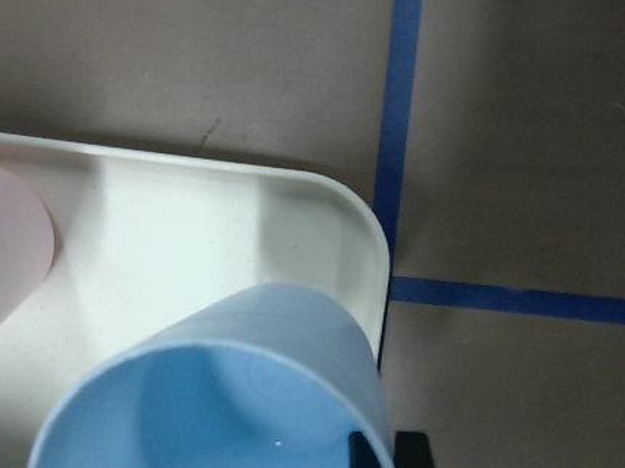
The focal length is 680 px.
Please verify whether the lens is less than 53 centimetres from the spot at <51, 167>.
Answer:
yes
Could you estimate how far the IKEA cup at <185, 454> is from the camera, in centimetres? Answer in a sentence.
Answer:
The estimated depth of the IKEA cup at <185, 454> from the camera is 20 centimetres.
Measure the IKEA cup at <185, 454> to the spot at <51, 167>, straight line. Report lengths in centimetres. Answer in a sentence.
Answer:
The Euclidean distance from the IKEA cup at <185, 454> to the spot at <51, 167> measures 13 centimetres.
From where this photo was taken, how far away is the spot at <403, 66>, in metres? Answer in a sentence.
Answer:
Along the camera's viewing axis, the spot at <403, 66> is 0.24 metres out.
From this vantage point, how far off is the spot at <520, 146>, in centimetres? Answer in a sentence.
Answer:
The z-distance from the camera to the spot at <520, 146> is 24 centimetres.
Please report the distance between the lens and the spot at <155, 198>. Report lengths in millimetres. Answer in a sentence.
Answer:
The spot at <155, 198> sits 259 millimetres from the camera.
